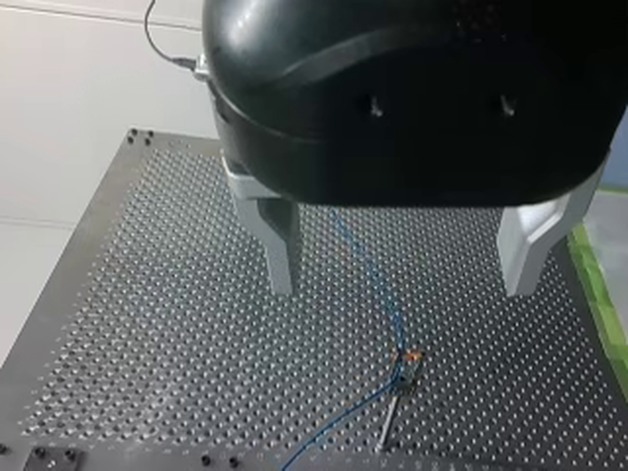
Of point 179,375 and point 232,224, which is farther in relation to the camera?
point 232,224

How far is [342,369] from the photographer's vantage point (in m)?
0.76

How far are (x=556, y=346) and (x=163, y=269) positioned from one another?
574 millimetres

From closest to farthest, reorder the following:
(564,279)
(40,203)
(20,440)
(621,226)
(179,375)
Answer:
1. (20,440)
2. (179,375)
3. (564,279)
4. (621,226)
5. (40,203)

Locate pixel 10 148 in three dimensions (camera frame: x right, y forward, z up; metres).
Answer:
(-0.845, 1.751, 0.243)

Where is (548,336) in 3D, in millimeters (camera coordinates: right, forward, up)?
(340, 840, -146)

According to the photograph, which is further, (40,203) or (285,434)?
(40,203)

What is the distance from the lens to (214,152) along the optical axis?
1.14m

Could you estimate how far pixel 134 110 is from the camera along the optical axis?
1659 mm

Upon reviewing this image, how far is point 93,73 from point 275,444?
1.24 metres

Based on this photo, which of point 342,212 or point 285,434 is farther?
point 342,212

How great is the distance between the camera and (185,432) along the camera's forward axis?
679 mm

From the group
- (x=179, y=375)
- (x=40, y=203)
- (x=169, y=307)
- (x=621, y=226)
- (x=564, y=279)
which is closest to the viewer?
(x=179, y=375)

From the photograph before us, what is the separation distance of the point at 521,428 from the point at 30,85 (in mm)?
1484

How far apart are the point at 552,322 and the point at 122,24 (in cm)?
122.4

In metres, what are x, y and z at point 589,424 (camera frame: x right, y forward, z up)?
(0.348, 0.726, -0.239)

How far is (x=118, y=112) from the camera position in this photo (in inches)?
65.51

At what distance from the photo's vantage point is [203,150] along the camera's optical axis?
1139 mm

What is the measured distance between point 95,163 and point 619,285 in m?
1.42

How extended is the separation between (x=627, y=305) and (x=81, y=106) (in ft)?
4.63

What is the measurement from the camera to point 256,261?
0.91 metres

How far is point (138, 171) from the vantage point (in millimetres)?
1063

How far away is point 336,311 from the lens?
84.5cm
